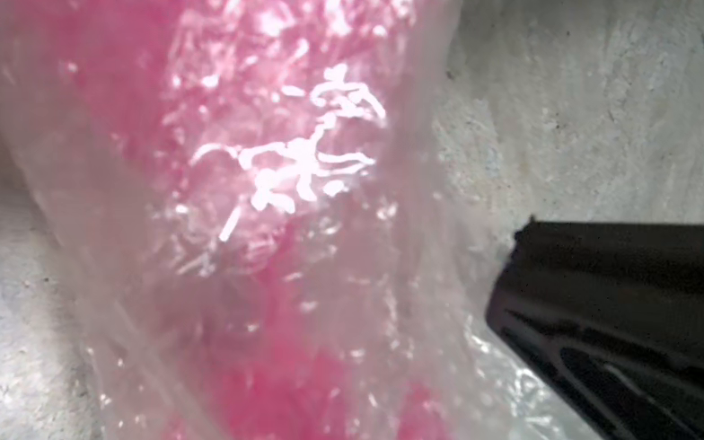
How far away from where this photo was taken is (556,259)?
5.15 inches

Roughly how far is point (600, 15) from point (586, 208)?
7.6cm

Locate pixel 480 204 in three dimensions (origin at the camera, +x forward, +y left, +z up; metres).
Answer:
(0.233, -0.046, 0.006)

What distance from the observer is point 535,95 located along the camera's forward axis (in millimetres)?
237

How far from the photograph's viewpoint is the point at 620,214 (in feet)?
0.963

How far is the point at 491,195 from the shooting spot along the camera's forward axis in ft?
0.772

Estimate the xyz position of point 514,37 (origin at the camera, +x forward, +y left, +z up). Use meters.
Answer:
(0.223, -0.057, 0.062)

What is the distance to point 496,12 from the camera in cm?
21.4

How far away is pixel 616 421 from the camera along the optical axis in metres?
0.130

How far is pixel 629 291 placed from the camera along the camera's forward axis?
0.397 ft

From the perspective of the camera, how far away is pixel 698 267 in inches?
4.62

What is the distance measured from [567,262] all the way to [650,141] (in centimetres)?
19.3

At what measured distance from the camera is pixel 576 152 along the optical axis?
261 millimetres

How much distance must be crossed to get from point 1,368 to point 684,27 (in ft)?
0.988

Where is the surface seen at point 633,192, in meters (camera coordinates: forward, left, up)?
(0.296, -0.127, 0.013)
